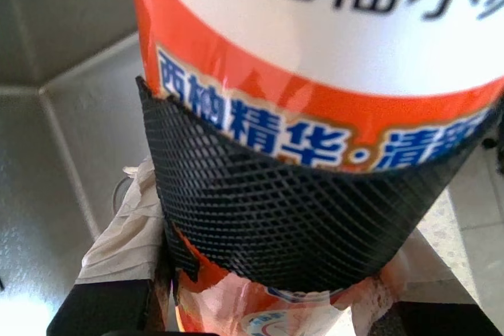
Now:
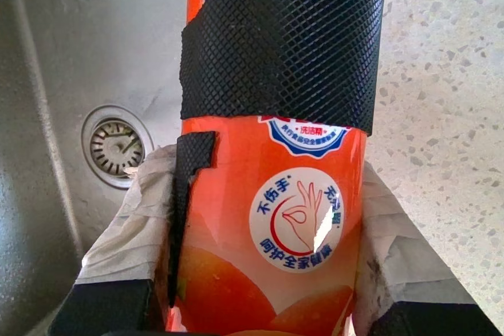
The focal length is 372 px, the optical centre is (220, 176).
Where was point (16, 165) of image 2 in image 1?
[62, 243]
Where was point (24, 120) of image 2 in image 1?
[65, 204]
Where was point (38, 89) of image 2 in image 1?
[72, 176]
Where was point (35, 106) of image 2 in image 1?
[72, 191]
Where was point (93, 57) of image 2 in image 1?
[112, 138]
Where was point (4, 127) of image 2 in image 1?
[49, 211]
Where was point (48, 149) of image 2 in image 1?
[88, 226]
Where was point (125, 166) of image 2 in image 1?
hidden
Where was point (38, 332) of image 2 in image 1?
out of view
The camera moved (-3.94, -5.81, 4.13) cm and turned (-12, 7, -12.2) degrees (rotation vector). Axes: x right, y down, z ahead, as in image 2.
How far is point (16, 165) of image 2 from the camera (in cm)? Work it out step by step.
In image 1: (62, 243)
Lens distortion: small
Without the rotation = (62, 243) rotated by (12, -7, 12.2) degrees = (4, 125)
Parallax in y = 125 - 165 = -40 px
Pixels from centre = 125 - 176 = -51 px
Depth = (focal length × move down - pixels from centre × move ahead) / parallax = (372 × (-5.81) - (-51) × 4.13) / (-40) = (-2161.32 - (-210.63)) / (-40) = -1950.69 / (-40) = 48.8 cm
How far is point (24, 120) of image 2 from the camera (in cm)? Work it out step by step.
In image 1: (65, 204)
Lens distortion: small
Without the rotation = (65, 204) rotated by (12, -7, 12.2) degrees = (12, 84)
Parallax in y = 84 - 120 = -36 px
Pixels from centre = 84 - 176 = -92 px
Depth = (focal length × move down - pixels from centre × move ahead) / parallax = (372 × (-5.81) - (-92) × 4.13) / (-36) = (-2161.32 - (-379.96)) / (-36) = -1781.36 / (-36) = 49.5 cm
